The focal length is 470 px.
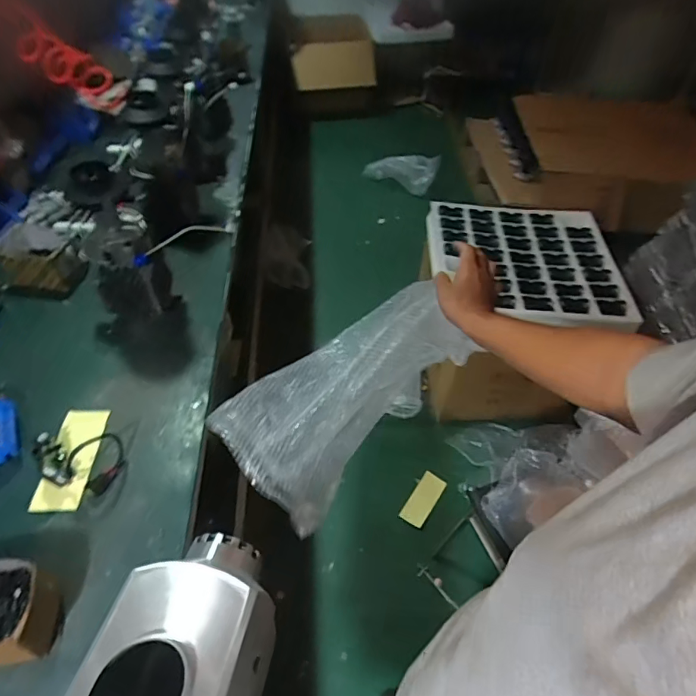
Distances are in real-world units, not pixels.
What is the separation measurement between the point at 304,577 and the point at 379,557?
0.731 feet

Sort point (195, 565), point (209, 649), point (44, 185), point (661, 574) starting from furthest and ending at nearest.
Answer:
point (44, 185), point (195, 565), point (209, 649), point (661, 574)

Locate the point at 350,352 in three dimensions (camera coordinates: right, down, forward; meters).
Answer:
(0.003, 0.007, 0.760)

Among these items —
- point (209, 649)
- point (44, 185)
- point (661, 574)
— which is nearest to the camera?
point (661, 574)

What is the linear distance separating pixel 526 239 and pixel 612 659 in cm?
145.7

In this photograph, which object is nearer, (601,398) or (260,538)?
(601,398)

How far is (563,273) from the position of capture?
4.476 ft

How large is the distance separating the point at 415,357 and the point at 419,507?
2.873ft

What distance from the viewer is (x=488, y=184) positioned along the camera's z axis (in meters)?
2.681

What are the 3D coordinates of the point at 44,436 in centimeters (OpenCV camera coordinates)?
(-50.8, 14.8, 78.7)

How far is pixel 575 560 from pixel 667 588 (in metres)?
0.052

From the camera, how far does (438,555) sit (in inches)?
54.01

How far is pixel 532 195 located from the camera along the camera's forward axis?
8.722 ft

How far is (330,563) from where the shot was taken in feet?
4.468

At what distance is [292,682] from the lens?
121.2 centimetres

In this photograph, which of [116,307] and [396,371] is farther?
[116,307]

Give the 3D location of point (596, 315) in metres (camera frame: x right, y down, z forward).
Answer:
(0.650, -0.085, 1.232)

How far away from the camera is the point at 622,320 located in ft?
4.079

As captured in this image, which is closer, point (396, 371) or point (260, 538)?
point (396, 371)

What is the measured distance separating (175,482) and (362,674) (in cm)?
84.5

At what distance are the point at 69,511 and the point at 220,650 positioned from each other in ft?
1.619

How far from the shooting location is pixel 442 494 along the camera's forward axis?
152.1 cm

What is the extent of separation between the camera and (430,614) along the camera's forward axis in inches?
51.97
